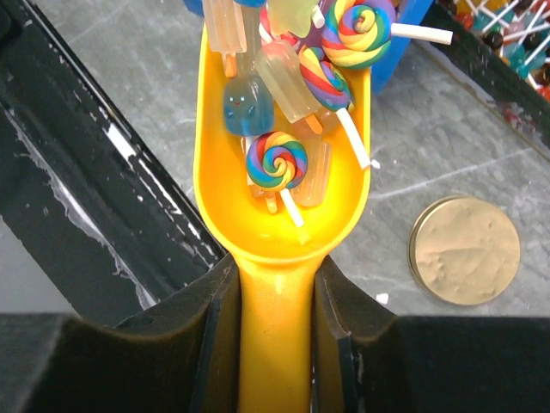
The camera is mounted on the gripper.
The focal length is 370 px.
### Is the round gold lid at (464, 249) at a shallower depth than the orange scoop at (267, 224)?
no

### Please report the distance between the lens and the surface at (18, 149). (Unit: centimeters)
30.4 centimeters

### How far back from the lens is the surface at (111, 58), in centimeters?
30.4 centimeters

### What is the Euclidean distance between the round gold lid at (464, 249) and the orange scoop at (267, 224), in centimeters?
20.8 centimeters

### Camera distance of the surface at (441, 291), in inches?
11.0 inches

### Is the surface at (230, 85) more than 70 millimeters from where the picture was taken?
yes

